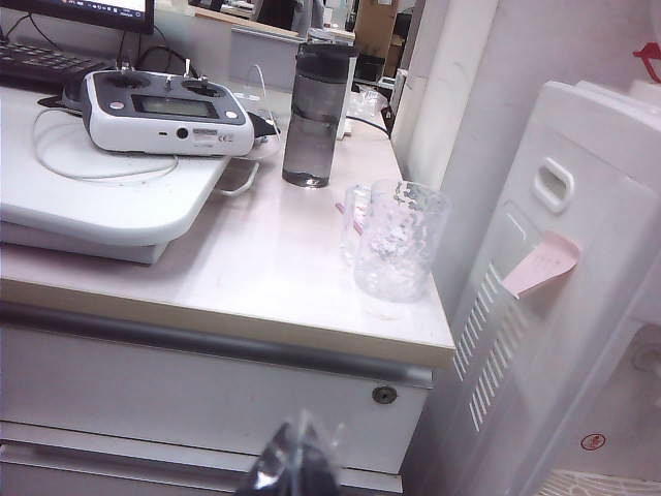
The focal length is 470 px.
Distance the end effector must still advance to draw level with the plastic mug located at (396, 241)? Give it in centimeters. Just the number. 31.0
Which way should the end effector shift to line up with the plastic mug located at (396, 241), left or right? right
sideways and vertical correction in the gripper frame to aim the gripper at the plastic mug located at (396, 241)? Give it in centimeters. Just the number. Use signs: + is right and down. [5.8, 11.9]
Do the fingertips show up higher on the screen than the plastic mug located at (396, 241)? no
